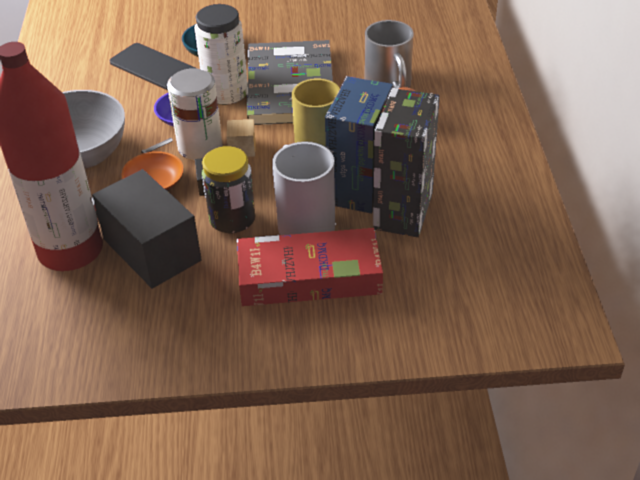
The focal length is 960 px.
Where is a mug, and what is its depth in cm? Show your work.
Location: (389, 57)
Opposite edges: (365, 54), (411, 54)
Size in pixels = 411 - 365 = 46 px
Actual size ~ 7.0 cm
Distance = focal length * actual size / size in pixels = 960 * 7.0 / 46 = 146.1 cm
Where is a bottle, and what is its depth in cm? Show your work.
Location: (46, 165)
Opposite edges: (7, 165), (77, 146)
Size in pixels = sqrt((77 - 7)**2 + (165 - 146)**2) = 73 px
Actual size ~ 8.4 cm
Distance = focal length * actual size / size in pixels = 960 * 8.4 / 73 = 110.5 cm
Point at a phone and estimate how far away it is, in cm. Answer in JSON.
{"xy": [148, 64], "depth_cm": 157.6}
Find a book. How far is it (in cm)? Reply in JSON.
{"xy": [281, 76], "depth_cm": 152.1}
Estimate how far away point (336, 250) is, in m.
1.212
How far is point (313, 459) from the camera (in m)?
2.110
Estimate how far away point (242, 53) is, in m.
1.460
